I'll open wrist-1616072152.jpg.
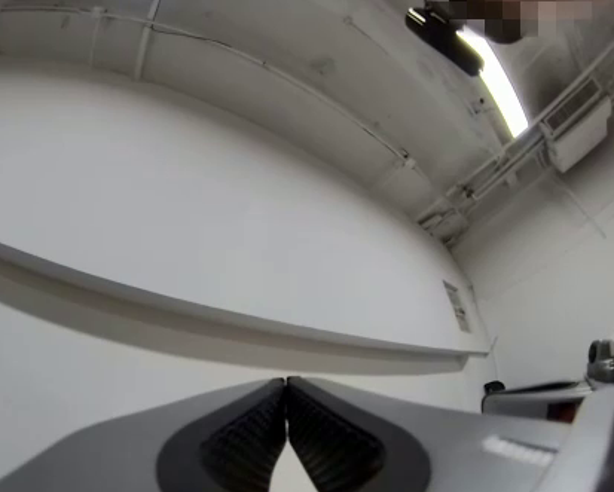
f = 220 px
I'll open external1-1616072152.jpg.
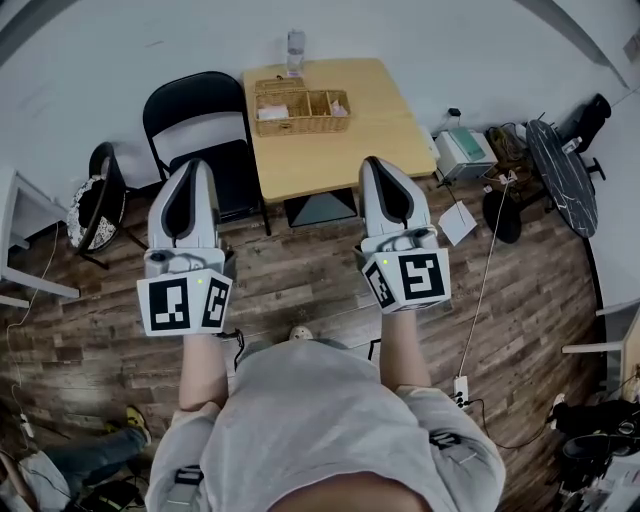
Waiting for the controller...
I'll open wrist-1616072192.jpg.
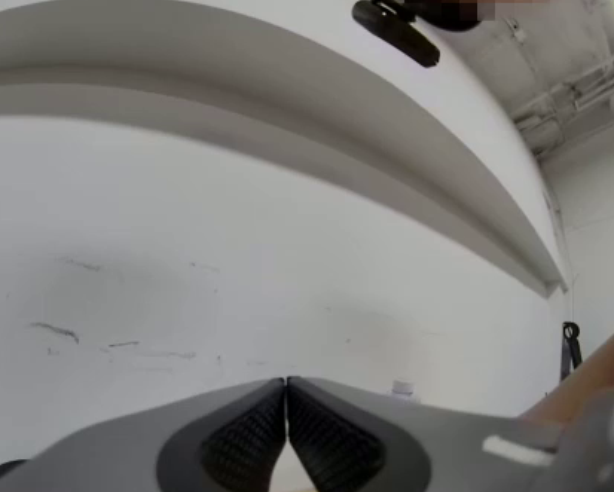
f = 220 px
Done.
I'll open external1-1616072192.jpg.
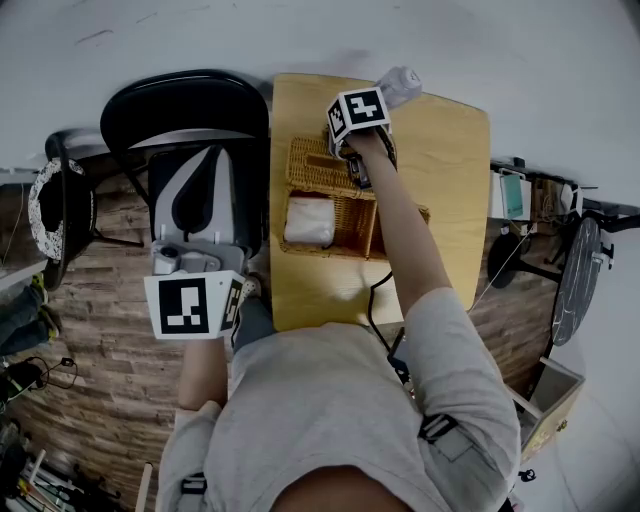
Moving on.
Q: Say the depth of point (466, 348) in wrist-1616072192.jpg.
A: 57 centimetres
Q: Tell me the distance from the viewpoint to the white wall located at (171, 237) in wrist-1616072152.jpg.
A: 74 centimetres
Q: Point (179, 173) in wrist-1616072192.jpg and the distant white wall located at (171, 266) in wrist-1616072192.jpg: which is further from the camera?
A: point (179, 173) in wrist-1616072192.jpg
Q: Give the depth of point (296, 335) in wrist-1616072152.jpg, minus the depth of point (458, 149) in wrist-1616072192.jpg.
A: 45 centimetres
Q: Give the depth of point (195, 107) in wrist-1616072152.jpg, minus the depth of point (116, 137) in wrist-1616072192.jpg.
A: 112 centimetres
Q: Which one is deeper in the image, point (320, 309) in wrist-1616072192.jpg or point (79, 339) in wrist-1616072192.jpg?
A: point (320, 309) in wrist-1616072192.jpg
